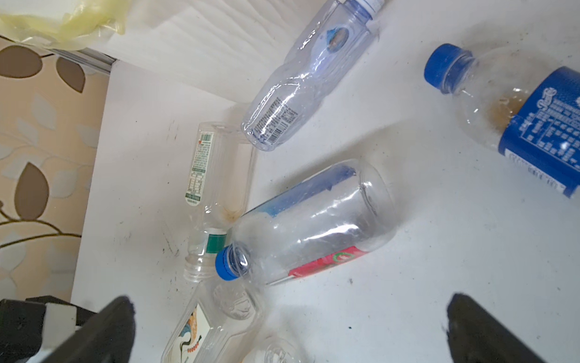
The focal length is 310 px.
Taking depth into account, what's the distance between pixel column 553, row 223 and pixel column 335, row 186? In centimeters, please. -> 13.7 centimeters
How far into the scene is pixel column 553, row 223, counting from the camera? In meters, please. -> 0.204 meters
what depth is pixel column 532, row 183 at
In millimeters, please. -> 212 millimeters
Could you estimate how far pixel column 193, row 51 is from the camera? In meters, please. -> 0.276 meters
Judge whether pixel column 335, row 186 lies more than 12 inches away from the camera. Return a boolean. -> false
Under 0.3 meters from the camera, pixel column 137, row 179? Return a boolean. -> false
